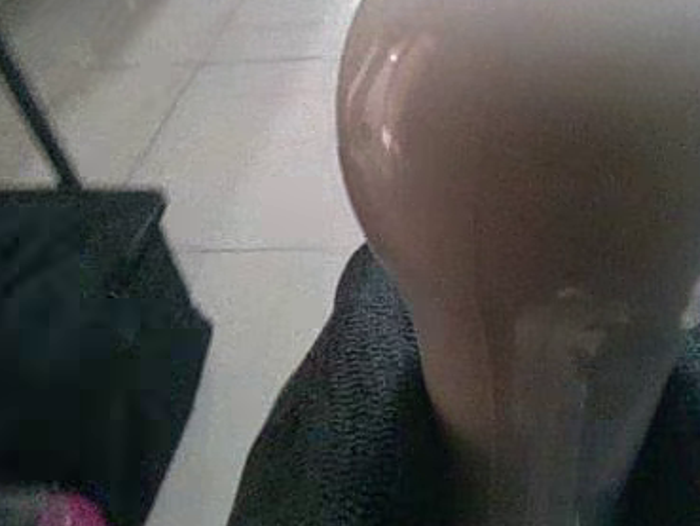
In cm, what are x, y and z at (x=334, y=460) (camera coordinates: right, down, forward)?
(-0.1, 1.5, 6.0)

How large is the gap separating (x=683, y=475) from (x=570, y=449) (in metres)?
0.012

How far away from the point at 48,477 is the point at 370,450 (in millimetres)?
761

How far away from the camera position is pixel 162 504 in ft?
2.977

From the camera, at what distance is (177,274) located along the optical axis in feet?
3.155

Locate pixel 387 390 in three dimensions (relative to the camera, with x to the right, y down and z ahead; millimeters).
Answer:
(3, 10, 63)

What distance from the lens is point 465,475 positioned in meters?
0.065

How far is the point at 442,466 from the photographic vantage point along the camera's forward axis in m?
0.065

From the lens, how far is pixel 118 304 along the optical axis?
77.3cm

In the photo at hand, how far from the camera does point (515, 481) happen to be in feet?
0.203

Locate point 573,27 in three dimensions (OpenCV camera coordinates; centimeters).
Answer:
(1.5, -1.6, 5.1)

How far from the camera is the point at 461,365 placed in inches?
2.18

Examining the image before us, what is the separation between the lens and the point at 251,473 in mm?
65

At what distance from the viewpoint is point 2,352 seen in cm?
69.7

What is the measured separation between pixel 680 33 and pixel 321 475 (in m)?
0.042
